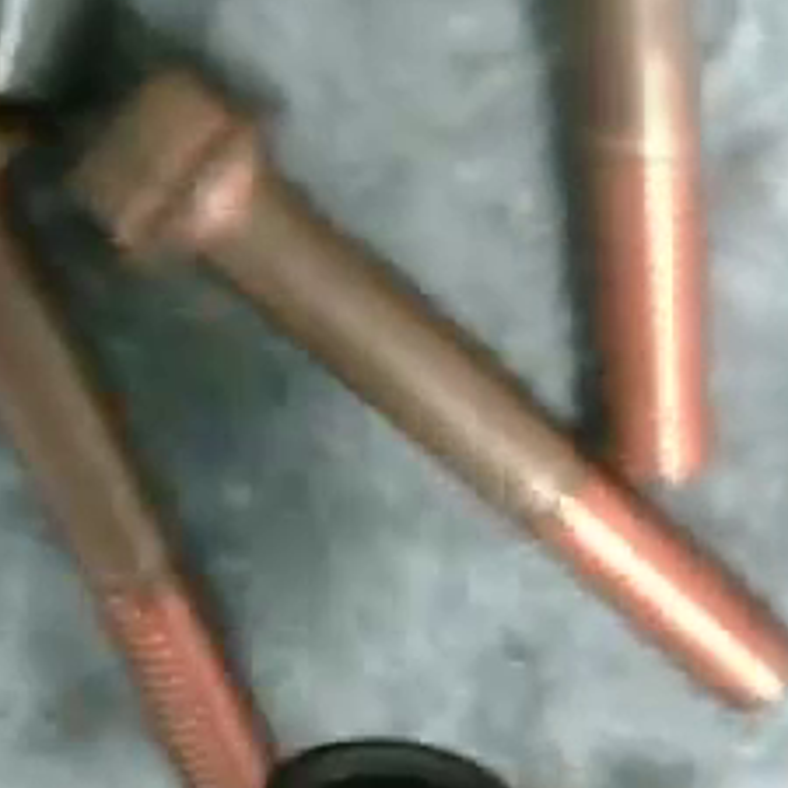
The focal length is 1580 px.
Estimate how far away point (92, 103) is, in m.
0.133
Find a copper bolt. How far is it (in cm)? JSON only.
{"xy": [176, 173], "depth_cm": 12.3}
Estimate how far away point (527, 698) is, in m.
0.149
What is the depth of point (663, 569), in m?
0.138
